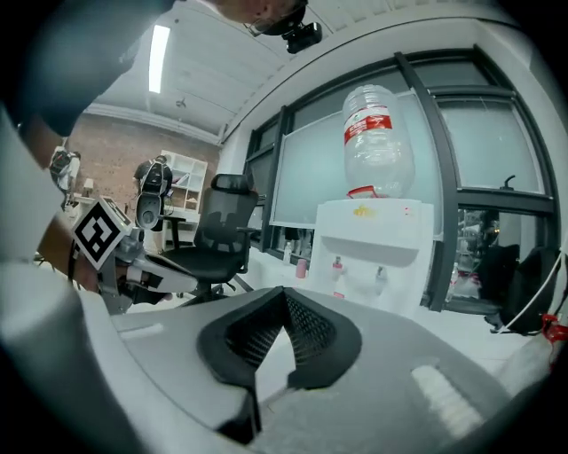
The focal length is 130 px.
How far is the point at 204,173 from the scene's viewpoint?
2.455m

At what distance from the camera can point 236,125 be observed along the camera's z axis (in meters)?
2.256

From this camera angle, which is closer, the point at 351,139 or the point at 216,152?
the point at 351,139

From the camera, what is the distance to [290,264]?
1.107 metres

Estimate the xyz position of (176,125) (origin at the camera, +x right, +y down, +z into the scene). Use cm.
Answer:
(-221.1, -200.7, 193.5)

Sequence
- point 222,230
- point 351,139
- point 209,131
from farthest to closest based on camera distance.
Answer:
point 209,131 → point 222,230 → point 351,139

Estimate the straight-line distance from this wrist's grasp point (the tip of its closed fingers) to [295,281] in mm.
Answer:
876

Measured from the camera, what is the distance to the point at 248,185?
43.04 inches

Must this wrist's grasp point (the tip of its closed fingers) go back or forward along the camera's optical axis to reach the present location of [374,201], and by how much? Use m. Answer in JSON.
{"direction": "forward", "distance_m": 0.166}

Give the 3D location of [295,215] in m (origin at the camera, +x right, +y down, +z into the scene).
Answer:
(0.125, -0.088, 1.418)

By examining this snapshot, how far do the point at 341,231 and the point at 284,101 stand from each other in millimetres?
2308

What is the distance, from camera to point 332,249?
14.94 inches

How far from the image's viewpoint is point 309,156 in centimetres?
133.0

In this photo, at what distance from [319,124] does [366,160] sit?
4.203 ft

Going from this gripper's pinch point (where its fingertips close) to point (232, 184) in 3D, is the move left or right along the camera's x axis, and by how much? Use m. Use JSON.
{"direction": "left", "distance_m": 0.431}

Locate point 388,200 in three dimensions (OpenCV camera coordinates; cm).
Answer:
(22.8, -4.9, 25.0)

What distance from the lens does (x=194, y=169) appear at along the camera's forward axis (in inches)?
90.42

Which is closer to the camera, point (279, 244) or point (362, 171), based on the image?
point (362, 171)

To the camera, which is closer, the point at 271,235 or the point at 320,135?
the point at 320,135

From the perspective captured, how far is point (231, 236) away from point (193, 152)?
2.480 metres

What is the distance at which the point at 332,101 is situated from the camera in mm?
1178

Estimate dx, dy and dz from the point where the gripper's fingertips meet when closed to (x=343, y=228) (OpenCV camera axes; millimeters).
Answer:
(160, -40, 222)

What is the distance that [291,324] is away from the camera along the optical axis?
0.272 ft

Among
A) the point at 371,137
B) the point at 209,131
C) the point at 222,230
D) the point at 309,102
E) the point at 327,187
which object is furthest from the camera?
the point at 209,131

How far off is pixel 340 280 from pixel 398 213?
0.772 feet

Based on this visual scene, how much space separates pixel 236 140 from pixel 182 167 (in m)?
1.207

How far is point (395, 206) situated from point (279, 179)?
4.974 feet
